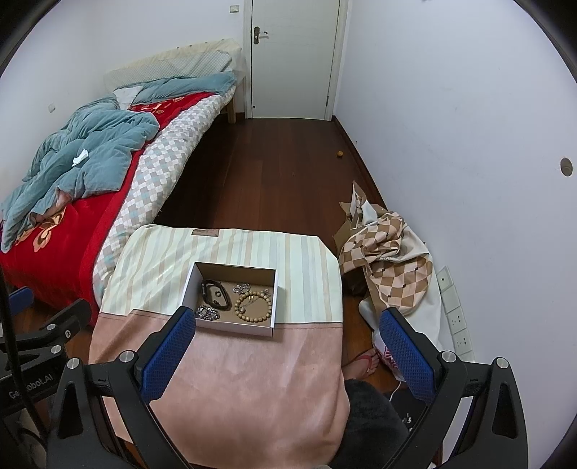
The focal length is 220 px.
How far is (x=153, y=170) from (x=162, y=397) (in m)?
0.753

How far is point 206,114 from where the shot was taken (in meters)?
1.110

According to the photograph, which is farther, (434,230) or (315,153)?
(315,153)

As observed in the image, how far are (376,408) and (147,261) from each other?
2.188 ft

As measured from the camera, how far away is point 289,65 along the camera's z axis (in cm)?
162.2

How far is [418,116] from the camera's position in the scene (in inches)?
30.48

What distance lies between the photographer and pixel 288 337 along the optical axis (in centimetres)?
42.1

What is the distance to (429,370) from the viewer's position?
6.0 cm

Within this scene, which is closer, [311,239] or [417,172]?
[311,239]

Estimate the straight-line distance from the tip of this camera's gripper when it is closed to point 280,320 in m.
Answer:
0.335

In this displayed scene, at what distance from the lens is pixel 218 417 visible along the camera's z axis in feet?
1.015

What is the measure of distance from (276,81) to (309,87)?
332 millimetres

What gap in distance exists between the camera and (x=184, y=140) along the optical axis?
893 millimetres

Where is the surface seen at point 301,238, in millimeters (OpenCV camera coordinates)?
(36, -16, 566)

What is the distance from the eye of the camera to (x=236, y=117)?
2.068 metres

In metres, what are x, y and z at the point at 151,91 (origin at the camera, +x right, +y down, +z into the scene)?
(-1.213, -1.368, 1.349)

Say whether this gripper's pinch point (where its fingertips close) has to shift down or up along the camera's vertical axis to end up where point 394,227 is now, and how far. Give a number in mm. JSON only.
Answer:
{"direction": "up", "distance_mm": 106}

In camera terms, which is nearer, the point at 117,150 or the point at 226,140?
the point at 117,150

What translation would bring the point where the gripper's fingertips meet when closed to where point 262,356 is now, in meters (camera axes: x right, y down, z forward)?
(-0.049, 0.180, 0.265)

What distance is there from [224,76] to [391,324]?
6.615 feet

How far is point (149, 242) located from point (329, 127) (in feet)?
6.934

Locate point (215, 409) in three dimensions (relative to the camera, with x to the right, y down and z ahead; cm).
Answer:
(-13.6, 31.0, 31.8)

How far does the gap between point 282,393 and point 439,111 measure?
107.1cm

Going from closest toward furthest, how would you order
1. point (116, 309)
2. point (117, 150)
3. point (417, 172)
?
1. point (116, 309)
2. point (117, 150)
3. point (417, 172)

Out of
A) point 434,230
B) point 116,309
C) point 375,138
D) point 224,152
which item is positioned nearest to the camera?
point 116,309

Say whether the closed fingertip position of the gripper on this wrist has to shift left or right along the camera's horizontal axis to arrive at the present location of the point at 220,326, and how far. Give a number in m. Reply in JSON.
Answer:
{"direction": "left", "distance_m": 0.125}

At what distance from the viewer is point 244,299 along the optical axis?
463 mm
